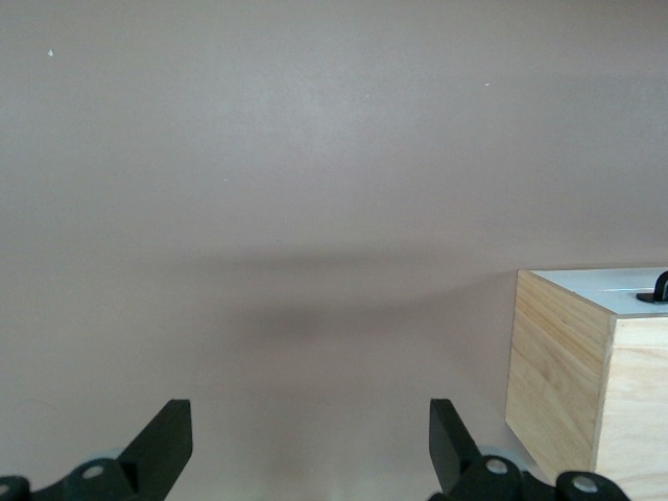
Measured from the camera, the cabinet located at (589, 376) is 44.8 cm away.
The distance from the camera to the spot at pixel (419, 477) is 66.8 cm.
Of the two, the spot at pixel (212, 49) and the spot at pixel (612, 242), the farther is the spot at pixel (612, 242).
